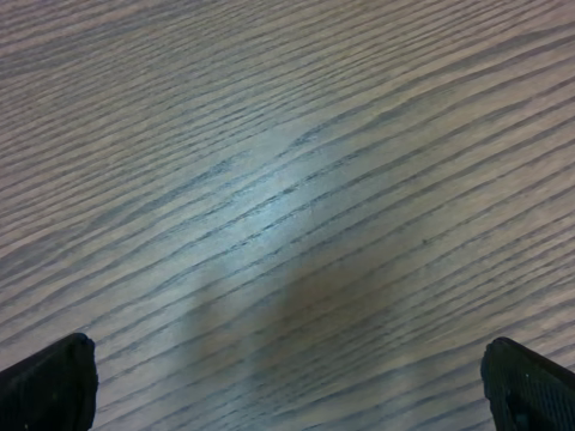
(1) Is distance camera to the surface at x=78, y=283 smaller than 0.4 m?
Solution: Yes.
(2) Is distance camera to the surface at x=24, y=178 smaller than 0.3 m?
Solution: Yes.
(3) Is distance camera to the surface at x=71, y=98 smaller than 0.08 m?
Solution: No.
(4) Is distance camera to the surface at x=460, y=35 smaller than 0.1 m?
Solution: No.
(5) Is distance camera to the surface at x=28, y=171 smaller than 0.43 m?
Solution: Yes.
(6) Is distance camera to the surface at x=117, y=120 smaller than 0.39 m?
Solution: Yes.
